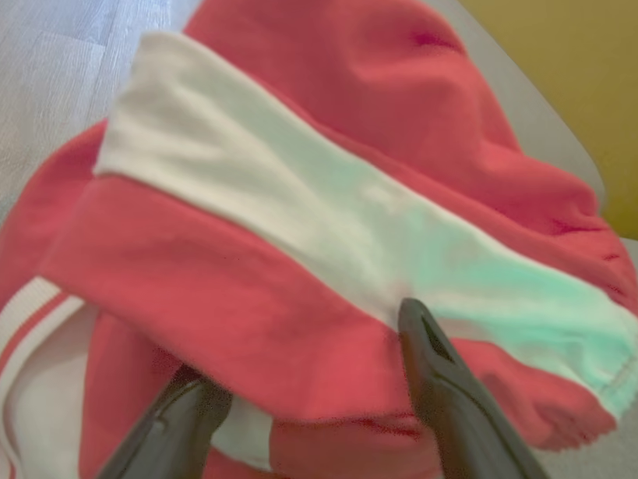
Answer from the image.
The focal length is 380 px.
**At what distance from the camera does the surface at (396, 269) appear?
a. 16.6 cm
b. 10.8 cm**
b. 10.8 cm

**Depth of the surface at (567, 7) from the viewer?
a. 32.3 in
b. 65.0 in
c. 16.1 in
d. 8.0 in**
a. 32.3 in

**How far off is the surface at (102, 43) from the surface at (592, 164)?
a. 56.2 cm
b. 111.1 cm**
b. 111.1 cm

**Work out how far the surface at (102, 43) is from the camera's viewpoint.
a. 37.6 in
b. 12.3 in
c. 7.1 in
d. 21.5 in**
a. 37.6 in

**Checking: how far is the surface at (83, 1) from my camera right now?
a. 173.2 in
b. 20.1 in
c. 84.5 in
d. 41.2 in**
d. 41.2 in

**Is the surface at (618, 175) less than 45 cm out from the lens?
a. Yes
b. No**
b. No

